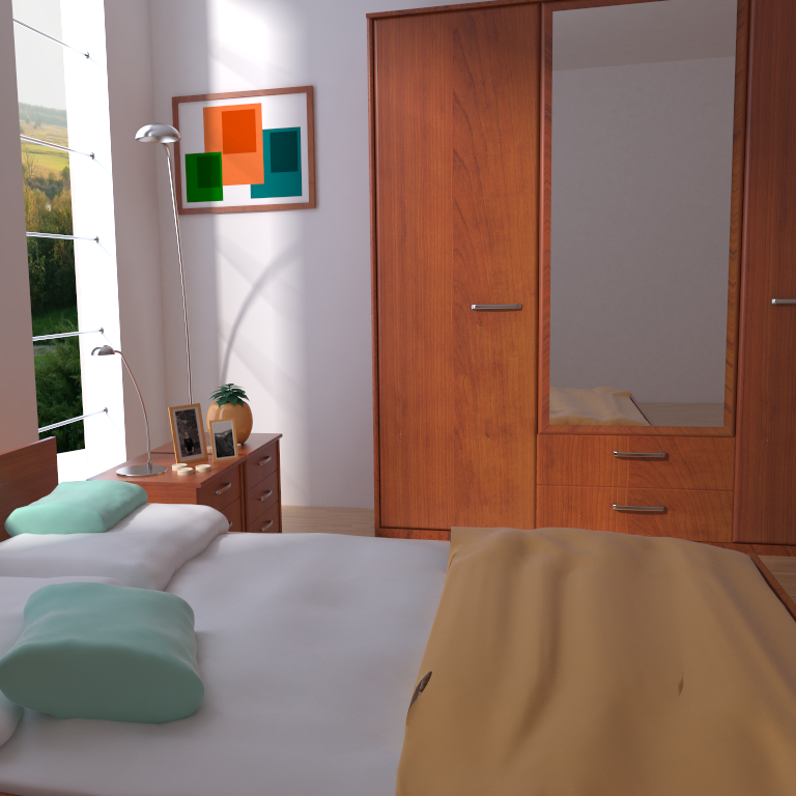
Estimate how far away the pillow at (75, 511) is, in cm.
248.3
